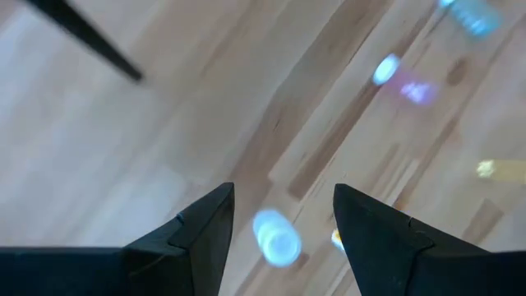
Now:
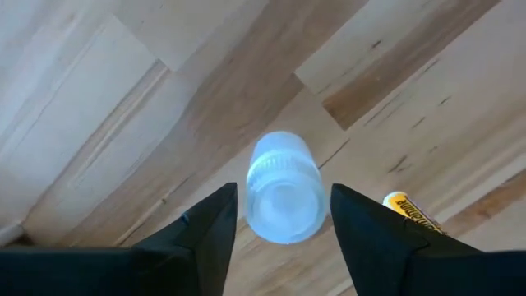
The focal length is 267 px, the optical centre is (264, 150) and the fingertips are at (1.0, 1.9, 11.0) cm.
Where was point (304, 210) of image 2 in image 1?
[290, 246]
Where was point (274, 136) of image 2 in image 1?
[263, 214]
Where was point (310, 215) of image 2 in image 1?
[293, 249]
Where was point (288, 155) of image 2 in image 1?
[277, 222]
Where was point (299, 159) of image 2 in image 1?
[281, 222]
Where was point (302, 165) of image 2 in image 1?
[284, 224]
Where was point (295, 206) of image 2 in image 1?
[288, 244]
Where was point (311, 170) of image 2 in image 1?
[289, 226]
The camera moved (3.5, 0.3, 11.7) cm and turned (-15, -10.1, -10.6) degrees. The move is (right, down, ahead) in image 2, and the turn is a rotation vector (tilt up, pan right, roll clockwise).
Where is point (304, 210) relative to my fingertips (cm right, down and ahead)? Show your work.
Same point in image 1: (290, 246)
Lens distortion: small
With the camera's turn undone = (290, 246) rotated by (15, 10.1, 10.6) degrees = (324, 181)
Disparity in y = 181 - 210 = -29 px
Pixels from centre = 181 - 150 = 31 px
Depth = (focal length * move down - pixels from centre * move ahead) / disparity = (267 * 0.3 - 31 * 11.7) / (-29) = (80.1 - 362.7) / (-29) = -282.6 / (-29) = 9.7 cm
Right of the camera = (x - centre x) * depth / focal length = (304 - 264) * 9.7 / 267 = 1.5 cm
Down from the camera = (y - centre y) * depth / focal length = (210 - 150) * 9.7 / 267 = 2.2 cm
From the fingertips = (right, down, depth) - fingertips = (1.5, 2.2, 9.7) - (1.0, 1.9, 11.0) = (0.5, 0.3, -1.3) cm
Between the fingers? yes
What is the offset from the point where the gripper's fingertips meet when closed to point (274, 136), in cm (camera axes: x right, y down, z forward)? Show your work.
Same point in image 1: (263, 214)
Lens distortion: small
With the camera's turn undone = (263, 214) rotated by (15, 10.1, 10.6) degrees = (305, 147)
Disparity in x = 305 - 274 = 31 px
Pixels from centre = 305 - 264 = 41 px
Depth = (focal length * move right - pixels from centre * move ahead) / disparity = (267 * 3.5 - 41 * 11.7) / 31 = (934.5 - 479.7) / 31 = 454.8 / 31 = 14.7 cm
Right of the camera = (x - centre x) * depth / focal length = (274 - 264) * 14.7 / 267 = 0.6 cm
Down from the camera = (y - centre y) * depth / focal length = (136 - 150) * 14.7 / 267 = -0.8 cm
From the fingertips = (right, down, depth) - fingertips = (0.6, -0.8, 14.7) - (1.0, 1.9, 11.0) = (-0.4, -2.7, 3.7) cm
Between the fingers? no
